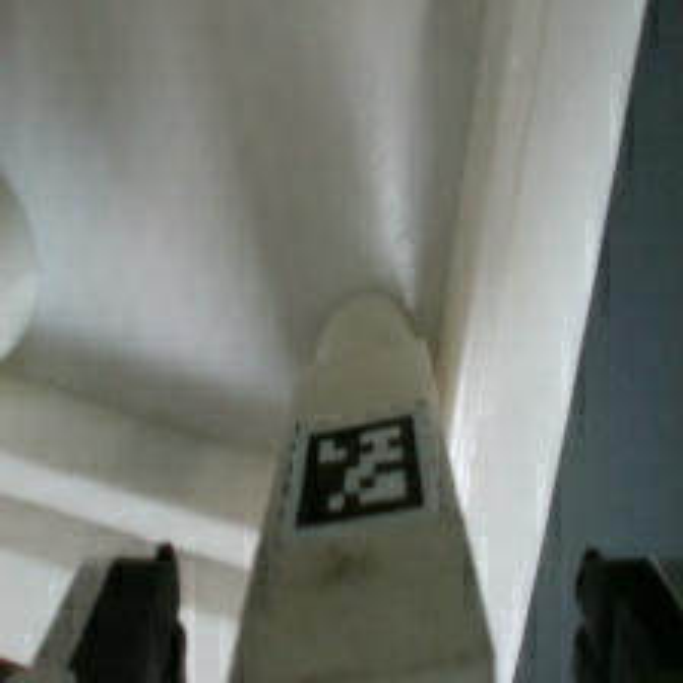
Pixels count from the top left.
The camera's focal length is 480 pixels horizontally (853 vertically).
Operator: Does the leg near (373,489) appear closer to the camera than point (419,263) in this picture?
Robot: yes
